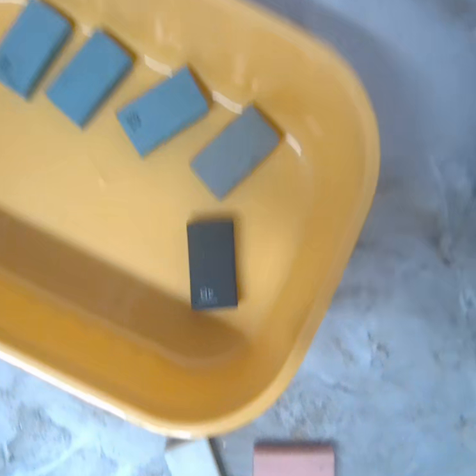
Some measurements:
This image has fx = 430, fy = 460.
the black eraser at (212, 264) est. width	0.025 m
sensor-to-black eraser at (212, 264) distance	0.228 m
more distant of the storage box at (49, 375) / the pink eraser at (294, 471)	The pink eraser
